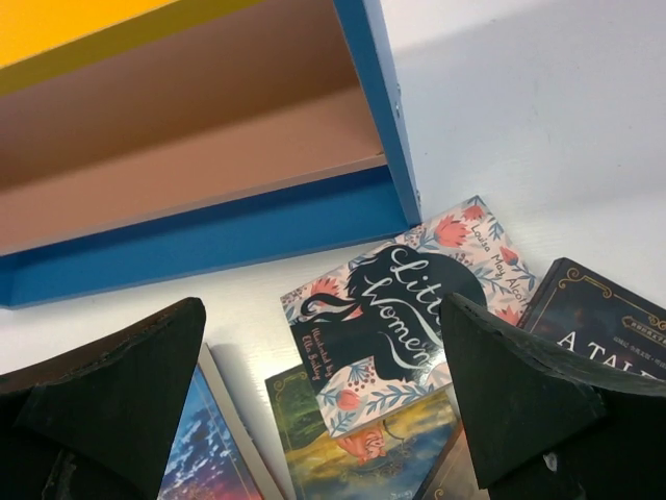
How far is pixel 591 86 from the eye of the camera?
0.38 meters

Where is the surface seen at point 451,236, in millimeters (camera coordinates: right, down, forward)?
(99, -14, 349)

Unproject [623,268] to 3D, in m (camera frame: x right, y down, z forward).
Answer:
(0.230, 0.012, 0.324)

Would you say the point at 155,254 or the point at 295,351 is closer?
the point at 295,351

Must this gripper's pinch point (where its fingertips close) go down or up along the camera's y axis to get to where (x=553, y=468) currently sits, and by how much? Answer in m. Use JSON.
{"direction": "down", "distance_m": 0.019}

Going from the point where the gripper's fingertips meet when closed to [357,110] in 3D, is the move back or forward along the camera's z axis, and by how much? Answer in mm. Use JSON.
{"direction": "forward", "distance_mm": 126}

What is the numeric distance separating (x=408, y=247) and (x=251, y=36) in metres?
0.21

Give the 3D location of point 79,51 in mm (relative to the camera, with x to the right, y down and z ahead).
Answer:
(-105, -83, 167)

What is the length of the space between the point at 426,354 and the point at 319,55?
0.24m

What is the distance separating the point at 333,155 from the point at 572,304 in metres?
0.20

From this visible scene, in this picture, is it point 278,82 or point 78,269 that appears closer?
point 278,82

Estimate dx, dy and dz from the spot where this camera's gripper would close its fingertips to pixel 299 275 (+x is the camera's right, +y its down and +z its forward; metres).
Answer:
(-0.030, 0.003, 0.255)

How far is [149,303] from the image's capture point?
0.45 metres

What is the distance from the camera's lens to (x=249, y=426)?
36.9 centimetres

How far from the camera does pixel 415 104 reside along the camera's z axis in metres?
0.43

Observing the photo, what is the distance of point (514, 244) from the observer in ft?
1.16

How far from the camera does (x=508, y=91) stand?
0.40 m

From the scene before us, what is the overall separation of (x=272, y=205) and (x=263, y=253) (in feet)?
0.17

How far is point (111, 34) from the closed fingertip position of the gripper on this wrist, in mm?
135

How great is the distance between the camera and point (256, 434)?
0.36 m

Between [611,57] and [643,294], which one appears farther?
[611,57]

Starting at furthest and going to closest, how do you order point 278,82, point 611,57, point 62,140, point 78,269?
point 78,269, point 611,57, point 62,140, point 278,82

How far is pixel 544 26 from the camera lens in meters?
0.41

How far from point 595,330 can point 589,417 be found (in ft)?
0.87

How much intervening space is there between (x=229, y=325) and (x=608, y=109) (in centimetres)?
40.8

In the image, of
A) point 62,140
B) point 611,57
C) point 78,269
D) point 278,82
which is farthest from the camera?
point 78,269

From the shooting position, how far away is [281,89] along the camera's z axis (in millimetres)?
300
